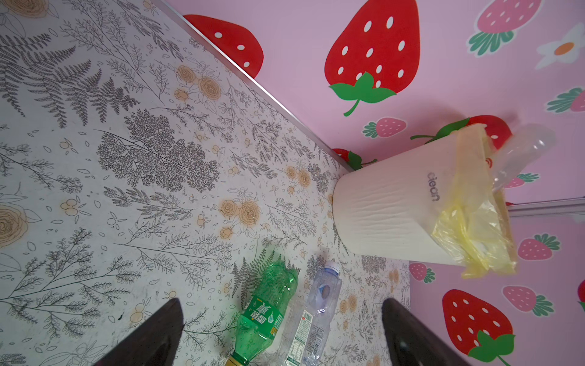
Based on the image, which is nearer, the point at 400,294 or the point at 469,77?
the point at 469,77

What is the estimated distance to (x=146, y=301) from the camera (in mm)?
261

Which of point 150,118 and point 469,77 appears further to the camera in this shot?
point 469,77

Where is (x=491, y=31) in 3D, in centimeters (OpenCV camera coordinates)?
(31.3, -22.7, 31.0)

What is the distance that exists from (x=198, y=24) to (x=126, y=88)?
19.4 centimetres

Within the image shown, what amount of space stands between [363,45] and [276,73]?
174 mm

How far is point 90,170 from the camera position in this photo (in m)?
0.25

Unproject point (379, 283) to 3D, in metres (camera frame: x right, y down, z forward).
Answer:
(0.294, 0.262, 0.633)

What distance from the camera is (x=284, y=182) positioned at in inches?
17.54

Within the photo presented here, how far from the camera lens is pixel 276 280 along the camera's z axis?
1.116ft

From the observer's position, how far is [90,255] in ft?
0.77

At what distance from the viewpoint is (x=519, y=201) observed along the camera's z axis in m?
0.65

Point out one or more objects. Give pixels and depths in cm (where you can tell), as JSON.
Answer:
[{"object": "blue-capped clear bottle", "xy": [323, 294]}, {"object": "green bottle", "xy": [269, 304], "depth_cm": 31.0}, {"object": "bin", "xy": [379, 215], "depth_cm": 43.9}]

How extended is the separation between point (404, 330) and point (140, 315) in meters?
0.30

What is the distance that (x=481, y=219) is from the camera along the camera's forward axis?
1.017ft

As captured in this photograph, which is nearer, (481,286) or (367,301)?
(367,301)

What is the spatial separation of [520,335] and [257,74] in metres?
0.97

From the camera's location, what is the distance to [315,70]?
16.36 inches
